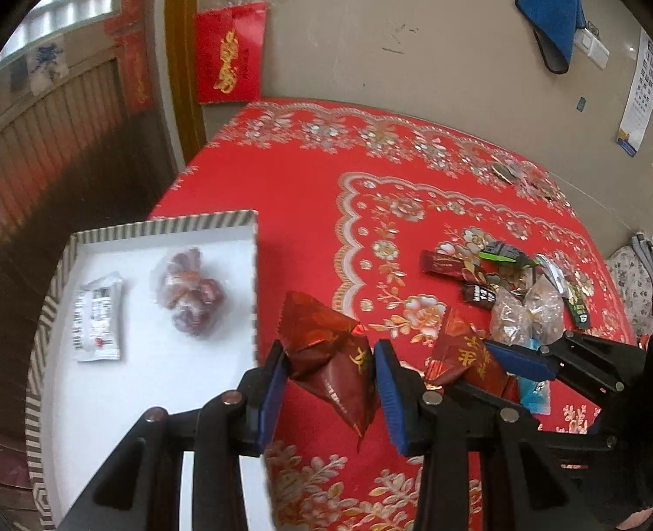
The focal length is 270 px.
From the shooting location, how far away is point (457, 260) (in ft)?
0.856

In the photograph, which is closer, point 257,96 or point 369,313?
point 369,313

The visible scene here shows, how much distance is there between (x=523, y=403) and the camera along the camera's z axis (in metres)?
0.169

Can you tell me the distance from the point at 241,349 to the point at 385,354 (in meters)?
0.129

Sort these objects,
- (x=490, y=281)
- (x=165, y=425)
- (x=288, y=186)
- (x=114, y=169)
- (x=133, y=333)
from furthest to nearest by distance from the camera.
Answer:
(x=114, y=169), (x=288, y=186), (x=490, y=281), (x=133, y=333), (x=165, y=425)

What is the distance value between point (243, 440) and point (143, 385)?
160 mm

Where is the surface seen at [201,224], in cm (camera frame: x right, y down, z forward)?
(-11.6, -3.9, 22.7)

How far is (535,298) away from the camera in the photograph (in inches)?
8.12

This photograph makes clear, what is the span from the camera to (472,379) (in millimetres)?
123

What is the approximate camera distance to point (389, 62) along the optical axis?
1.508 ft

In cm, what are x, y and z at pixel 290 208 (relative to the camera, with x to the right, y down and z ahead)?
(-4.1, -6.4, 29.5)

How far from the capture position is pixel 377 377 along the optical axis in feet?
0.339

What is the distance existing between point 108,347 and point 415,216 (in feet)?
1.165

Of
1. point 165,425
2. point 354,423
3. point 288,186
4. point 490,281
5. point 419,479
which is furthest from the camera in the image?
point 288,186

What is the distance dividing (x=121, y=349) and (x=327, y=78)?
631mm

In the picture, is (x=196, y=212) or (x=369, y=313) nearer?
(x=369, y=313)

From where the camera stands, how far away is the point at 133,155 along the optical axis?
426 mm

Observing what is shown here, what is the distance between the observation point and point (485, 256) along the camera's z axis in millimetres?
278

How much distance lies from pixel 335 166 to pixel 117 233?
291 millimetres

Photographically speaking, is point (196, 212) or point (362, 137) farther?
point (362, 137)

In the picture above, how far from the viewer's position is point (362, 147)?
0.402m

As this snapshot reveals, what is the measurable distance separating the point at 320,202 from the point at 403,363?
200 millimetres

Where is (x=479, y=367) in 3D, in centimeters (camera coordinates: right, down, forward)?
(8.6, 5.6, 12.3)
